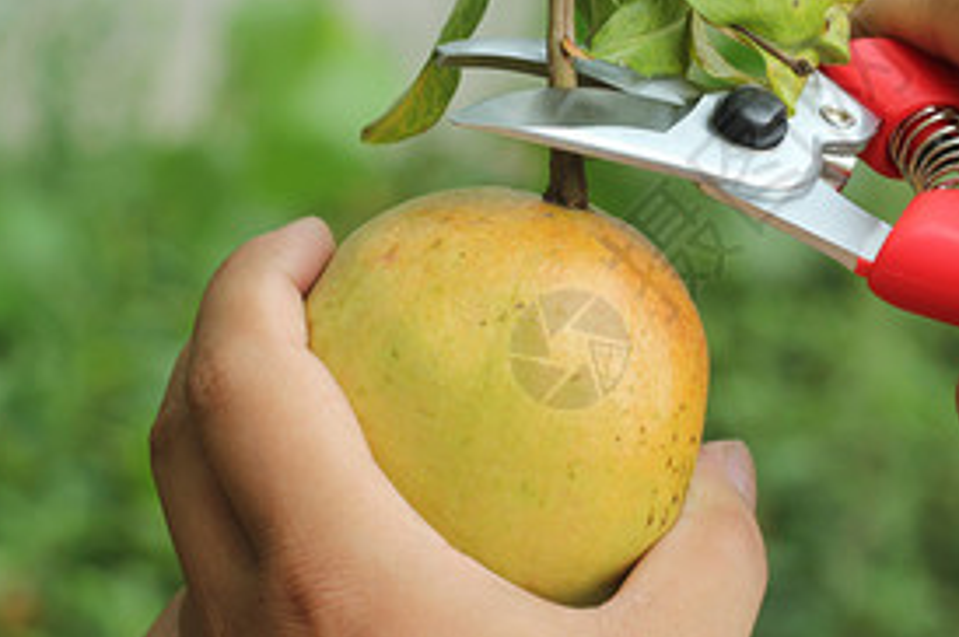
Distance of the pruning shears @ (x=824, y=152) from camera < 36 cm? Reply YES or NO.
NO

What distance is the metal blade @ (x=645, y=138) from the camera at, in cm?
45.6 cm

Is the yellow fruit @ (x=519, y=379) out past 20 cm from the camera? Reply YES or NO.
YES

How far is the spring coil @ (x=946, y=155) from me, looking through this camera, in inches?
19.2 in

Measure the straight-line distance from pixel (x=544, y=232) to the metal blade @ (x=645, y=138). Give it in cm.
2.8 cm

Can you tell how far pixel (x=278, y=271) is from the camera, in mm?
451 mm

